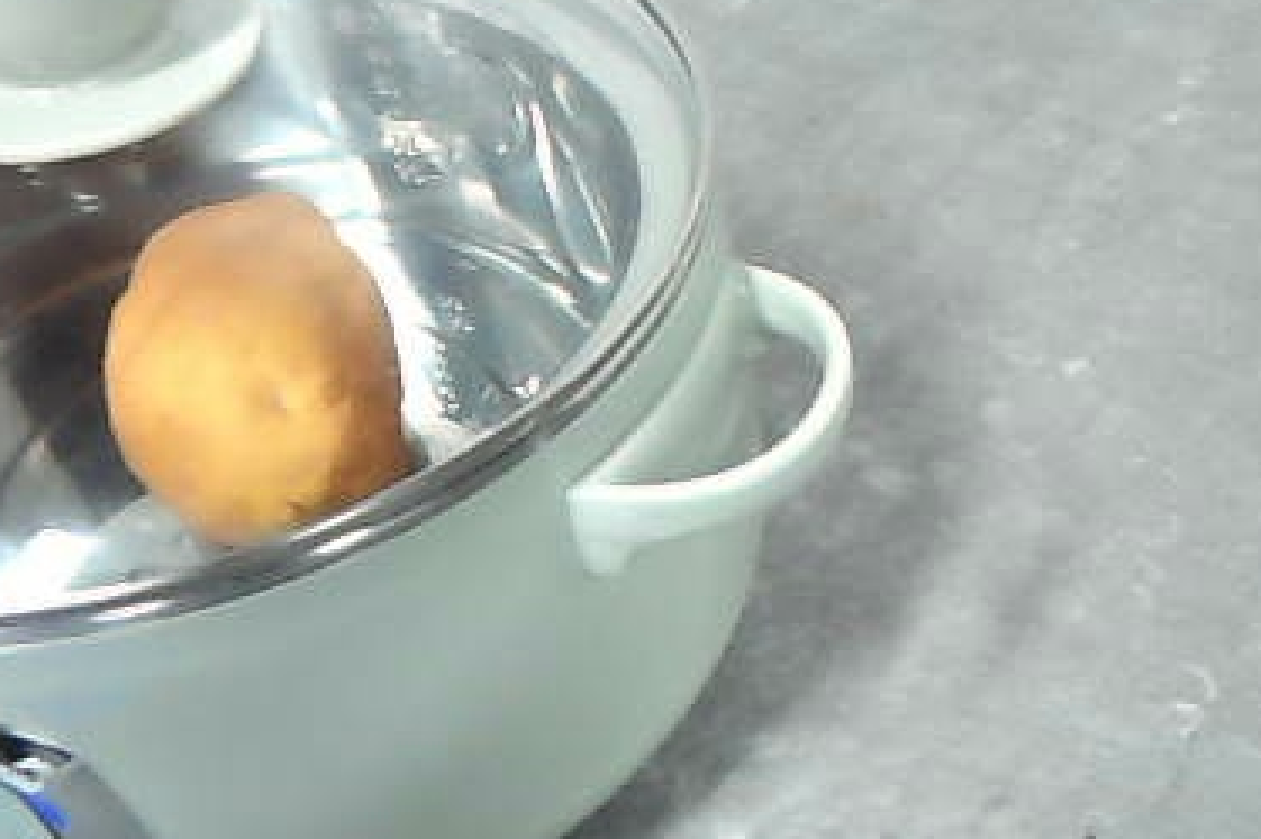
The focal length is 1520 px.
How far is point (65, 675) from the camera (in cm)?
24.7
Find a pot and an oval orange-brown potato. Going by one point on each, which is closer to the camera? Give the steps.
Pot: at (65, 729), depth ≈ 25.4 cm
Oval orange-brown potato: at (254, 362), depth ≈ 32.5 cm
Compare the depths: 25.4 < 32.5
Closer: pot
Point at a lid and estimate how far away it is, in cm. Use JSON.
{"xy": [463, 89], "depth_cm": 37.7}
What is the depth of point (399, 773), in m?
0.290
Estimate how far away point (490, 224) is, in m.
0.392
